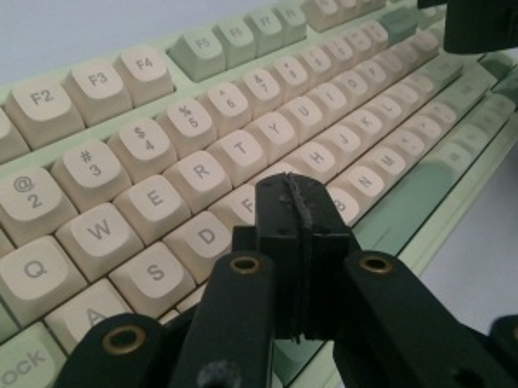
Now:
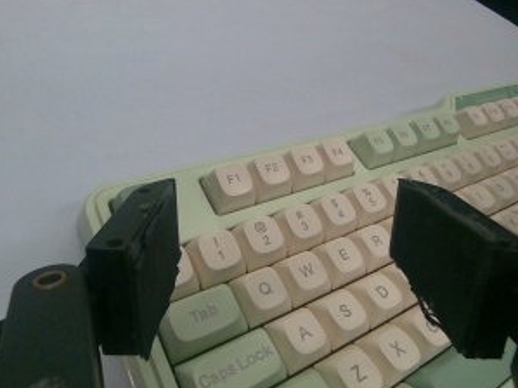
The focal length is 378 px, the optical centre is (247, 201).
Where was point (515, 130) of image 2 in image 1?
[369, 17]
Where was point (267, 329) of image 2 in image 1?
[47, 323]
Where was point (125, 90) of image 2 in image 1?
out of view
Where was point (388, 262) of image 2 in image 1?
[220, 195]
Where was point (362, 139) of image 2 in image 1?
[181, 43]
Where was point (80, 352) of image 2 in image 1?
on the gripper
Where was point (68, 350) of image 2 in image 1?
on the gripper
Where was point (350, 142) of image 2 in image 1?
[170, 50]
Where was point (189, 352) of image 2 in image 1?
out of view
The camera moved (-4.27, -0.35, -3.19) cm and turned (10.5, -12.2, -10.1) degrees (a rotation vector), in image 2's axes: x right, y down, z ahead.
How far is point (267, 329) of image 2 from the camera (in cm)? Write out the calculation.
Same point in image 1: (47, 323)
Lens distortion: small
Corrected for the turn = (47, 323) rotated by (-10.5, 12.2, 10.1) degrees = (108, 359)
Parallax in x = 108 - 267 = -159 px
Pixels from centre = 108 - 247 = -139 px
Depth = (focal length * move right - pixels from centre * move ahead) / parallax = (378 * (-4.27) - (-139) * (-3.19)) / (-159) = (-1614.06 - 443.41) / (-159) = -2057.47 / (-159) = 12.9 cm
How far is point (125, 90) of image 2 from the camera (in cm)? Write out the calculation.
Same point in image 1: out of view, so can't triangulate
Depth by eye ≈ 23.6 cm
